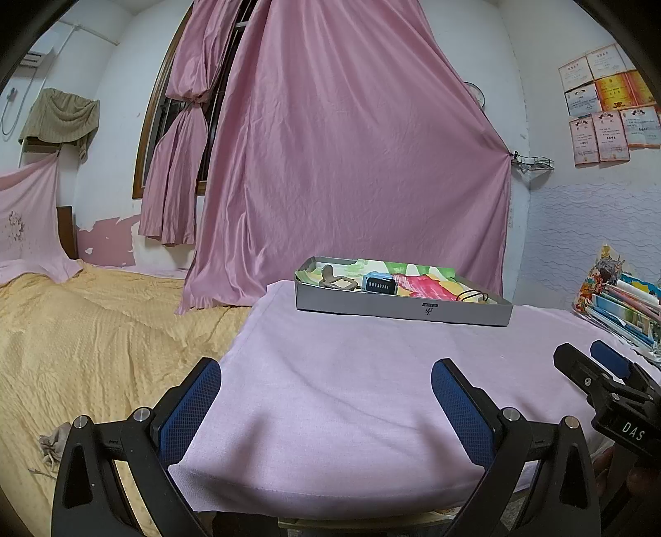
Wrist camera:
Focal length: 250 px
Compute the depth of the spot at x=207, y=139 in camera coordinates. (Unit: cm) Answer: Estimated at 119.5 centimetres.
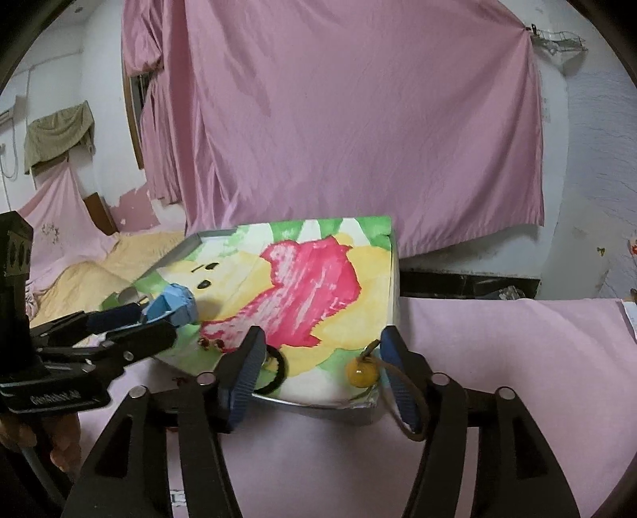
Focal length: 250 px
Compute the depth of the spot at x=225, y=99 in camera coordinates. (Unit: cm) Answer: Estimated at 76.1 centimetres.
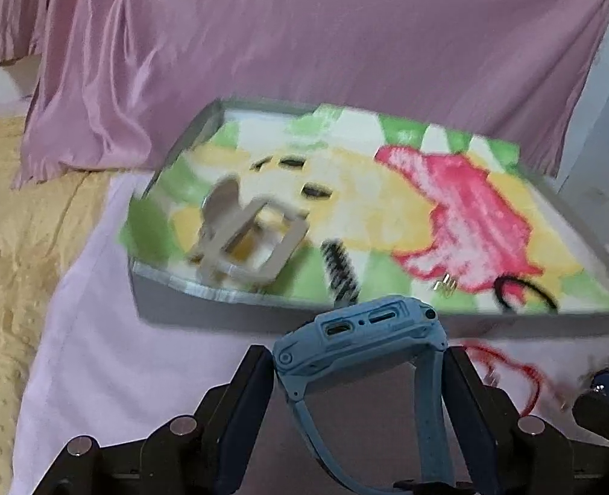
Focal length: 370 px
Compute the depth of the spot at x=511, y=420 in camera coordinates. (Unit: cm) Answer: Estimated at 7.1 centimetres.
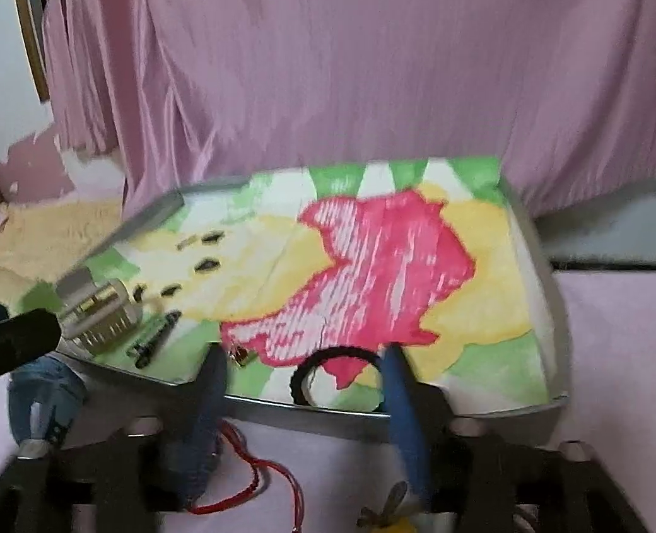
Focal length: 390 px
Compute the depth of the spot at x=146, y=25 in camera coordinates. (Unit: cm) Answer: Estimated at 80.9 centimetres.
